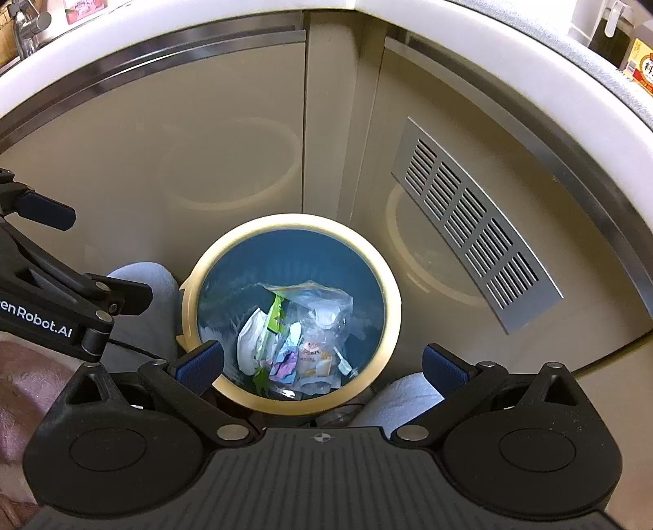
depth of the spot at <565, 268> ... 17.5 centimeters
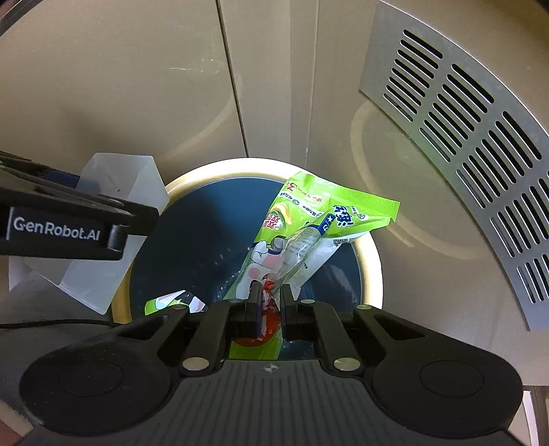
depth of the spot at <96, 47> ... 11.5 centimeters
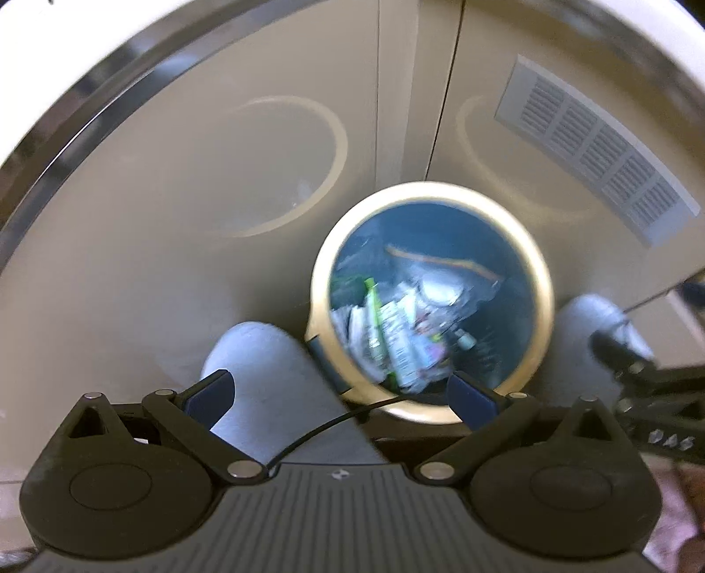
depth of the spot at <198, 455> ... 6.3 centimeters
